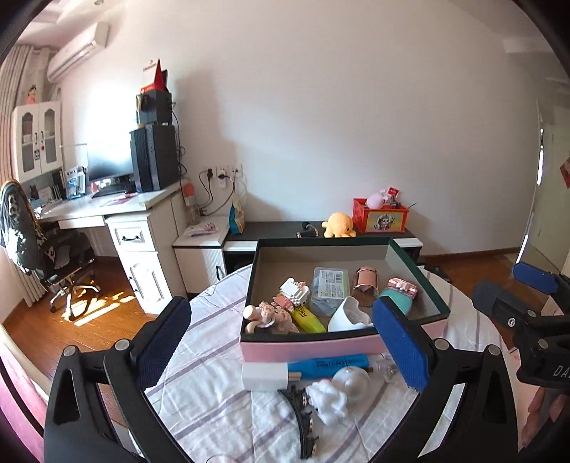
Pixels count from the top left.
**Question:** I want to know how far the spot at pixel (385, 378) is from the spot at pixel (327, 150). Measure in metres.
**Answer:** 1.299 m

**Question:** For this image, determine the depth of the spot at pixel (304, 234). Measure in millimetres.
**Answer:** 1196 mm

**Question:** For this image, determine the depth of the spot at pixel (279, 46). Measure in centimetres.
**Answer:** 99.9 cm

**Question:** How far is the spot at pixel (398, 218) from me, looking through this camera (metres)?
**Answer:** 1.232 m

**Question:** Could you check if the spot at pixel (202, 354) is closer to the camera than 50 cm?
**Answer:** Yes

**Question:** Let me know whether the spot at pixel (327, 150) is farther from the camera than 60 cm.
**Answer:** Yes

